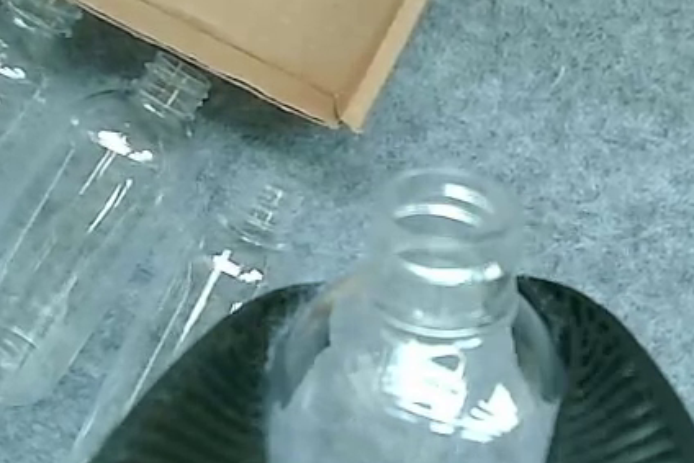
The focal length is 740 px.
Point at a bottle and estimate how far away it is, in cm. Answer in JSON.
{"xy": [36, 292], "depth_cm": 24.5}
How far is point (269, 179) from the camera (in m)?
0.243
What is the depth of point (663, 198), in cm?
24.9
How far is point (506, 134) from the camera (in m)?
0.244
